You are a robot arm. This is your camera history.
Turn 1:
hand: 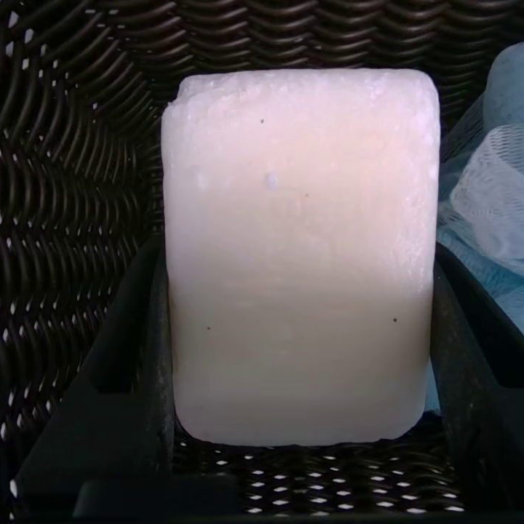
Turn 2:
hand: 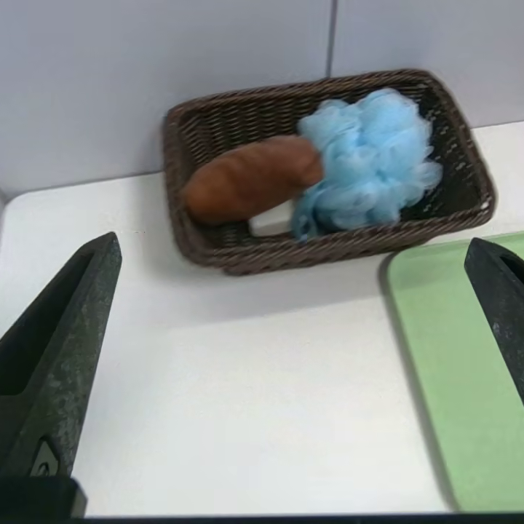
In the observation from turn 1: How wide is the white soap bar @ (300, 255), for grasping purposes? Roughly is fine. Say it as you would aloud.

Six centimetres.

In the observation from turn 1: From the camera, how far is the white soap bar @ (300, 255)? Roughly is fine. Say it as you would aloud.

Eleven centimetres.

